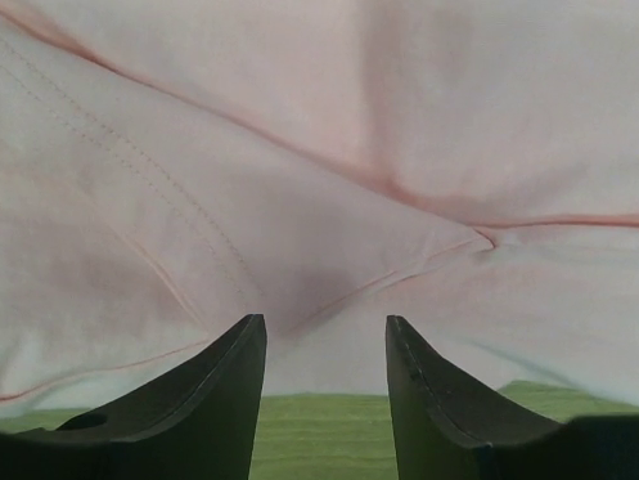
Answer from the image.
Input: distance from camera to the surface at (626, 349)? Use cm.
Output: about 20.6 centimetres
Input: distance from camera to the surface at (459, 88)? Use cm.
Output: about 18.3 centimetres
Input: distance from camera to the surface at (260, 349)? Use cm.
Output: about 13.2 centimetres
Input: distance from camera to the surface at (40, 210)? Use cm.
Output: about 19.9 centimetres
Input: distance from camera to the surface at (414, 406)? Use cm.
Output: about 8.2 centimetres
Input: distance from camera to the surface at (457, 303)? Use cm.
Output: about 20.1 centimetres
